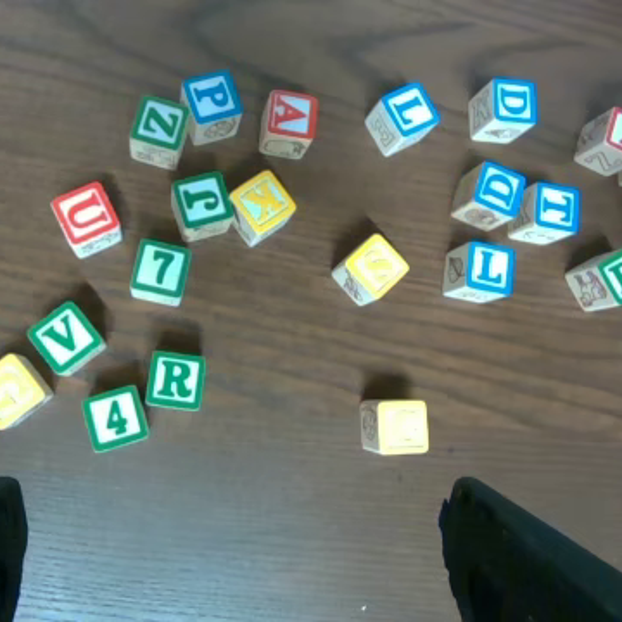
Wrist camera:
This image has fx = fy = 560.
distance from camera to the yellow block at (263, 201)? Give it in inches. Answer: Maybe 13.1in.
the yellow block at (263, 201) how wide
Give it in inches. Answer: Around 1.2in, I'd say.
How broad is the yellow cube at (393, 417)? Give it in inches. Answer: Looks like 1.5in.
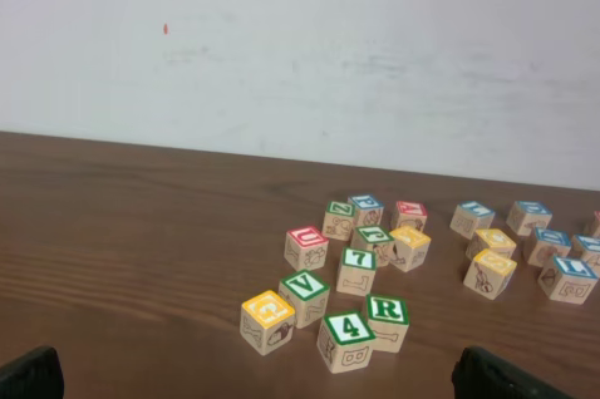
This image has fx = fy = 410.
distance from camera to the yellow block at (267, 306)? Give it in inches. Answer: Maybe 11.9in.
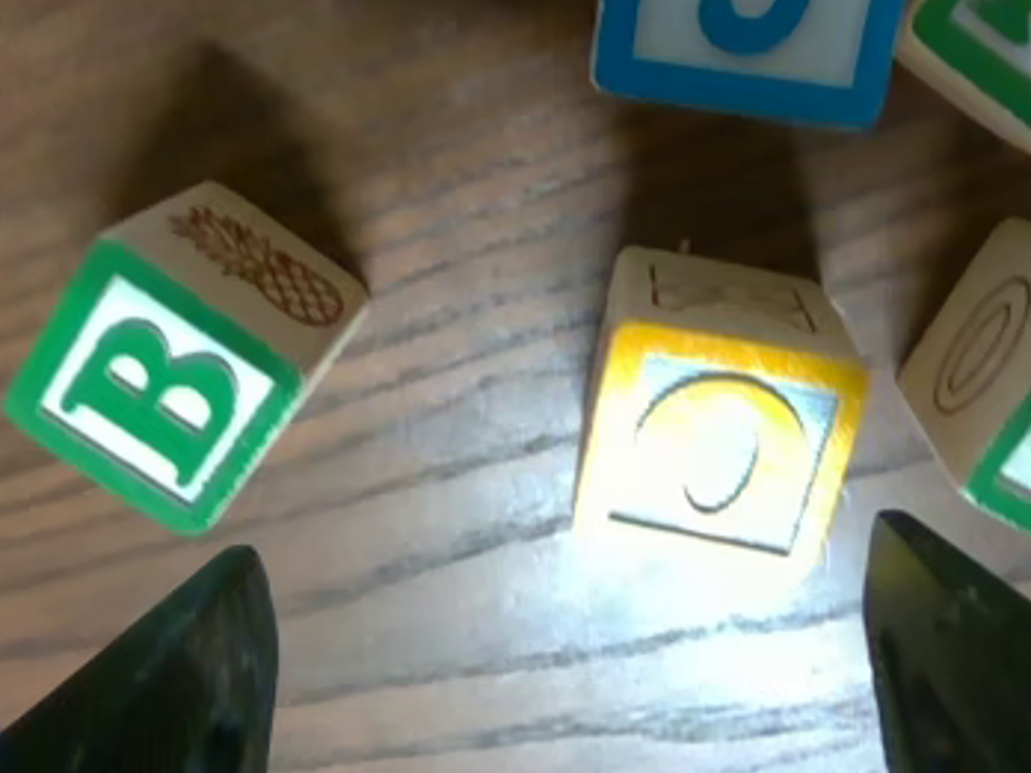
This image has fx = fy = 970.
distance from camera to the yellow-faced cube at (733, 371)? Give it in inches. Answer: Maybe 4.2in.
